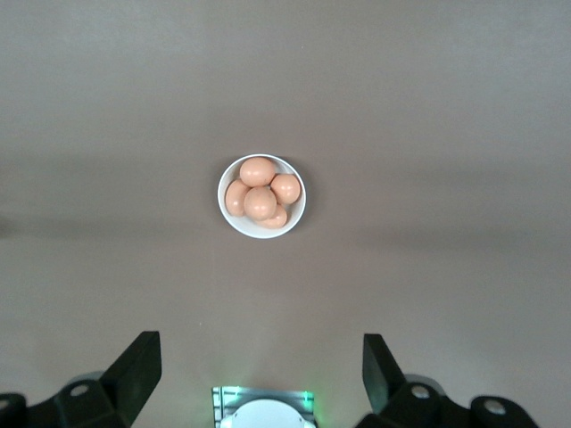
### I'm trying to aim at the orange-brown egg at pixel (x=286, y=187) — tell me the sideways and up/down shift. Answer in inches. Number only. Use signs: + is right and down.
0.5, -2.4

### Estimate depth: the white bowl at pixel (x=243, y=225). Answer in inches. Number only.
19.6

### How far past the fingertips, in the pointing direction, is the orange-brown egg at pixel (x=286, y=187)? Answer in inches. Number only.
12.2

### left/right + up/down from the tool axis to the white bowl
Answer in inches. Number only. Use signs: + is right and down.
-2.0, -0.3

